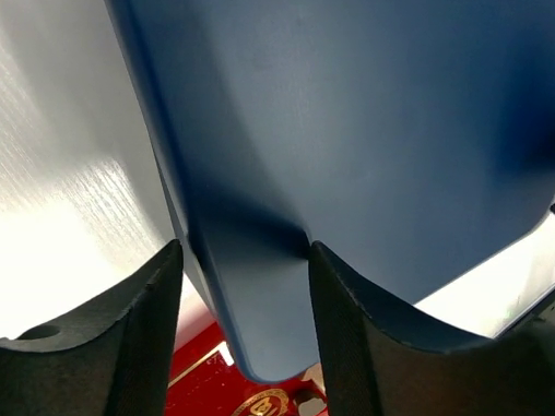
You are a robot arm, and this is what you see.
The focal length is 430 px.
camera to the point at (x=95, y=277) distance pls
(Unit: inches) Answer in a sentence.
The camera is separated from the point at (x=95, y=277) by 7.4 inches.
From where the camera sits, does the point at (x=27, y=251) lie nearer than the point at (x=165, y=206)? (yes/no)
Yes.
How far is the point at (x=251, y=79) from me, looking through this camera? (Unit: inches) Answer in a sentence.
The estimated depth of the point at (x=251, y=79) from the camera is 4.4 inches.
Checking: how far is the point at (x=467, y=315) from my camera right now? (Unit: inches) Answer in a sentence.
The range from the camera to the point at (x=467, y=315) is 17.3 inches.
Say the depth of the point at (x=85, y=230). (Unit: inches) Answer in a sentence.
The camera depth at the point at (x=85, y=230) is 6.9 inches.
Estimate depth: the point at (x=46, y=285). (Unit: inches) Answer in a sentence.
In camera coordinates, the point at (x=46, y=285) has a depth of 7.0 inches.
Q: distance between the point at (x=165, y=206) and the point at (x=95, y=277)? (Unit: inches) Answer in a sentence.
A string stretched from the point at (x=165, y=206) to the point at (x=95, y=277) would measure 1.8 inches.
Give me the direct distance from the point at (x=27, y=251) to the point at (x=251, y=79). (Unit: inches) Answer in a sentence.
The straight-line distance between the point at (x=27, y=251) and the point at (x=251, y=79) is 4.7 inches.
